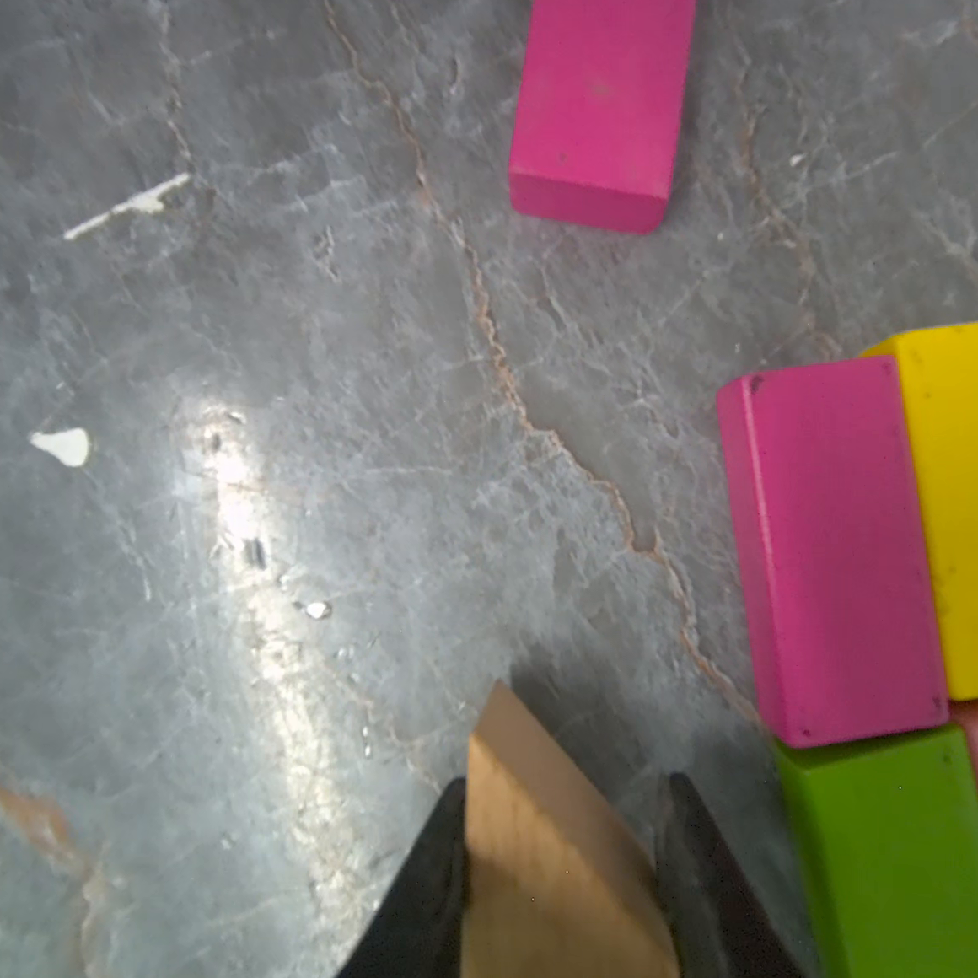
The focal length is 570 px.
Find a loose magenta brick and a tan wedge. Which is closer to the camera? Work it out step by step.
Loose magenta brick: pixel (595, 100), depth ≈ 9.9 cm
Tan wedge: pixel (551, 862), depth ≈ 7.6 cm
Comparison: 7.6 < 9.9
Answer: tan wedge
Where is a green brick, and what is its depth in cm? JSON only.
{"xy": [893, 853], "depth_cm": 9.5}
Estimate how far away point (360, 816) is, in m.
0.106
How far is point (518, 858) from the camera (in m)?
0.076
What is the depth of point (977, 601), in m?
0.098
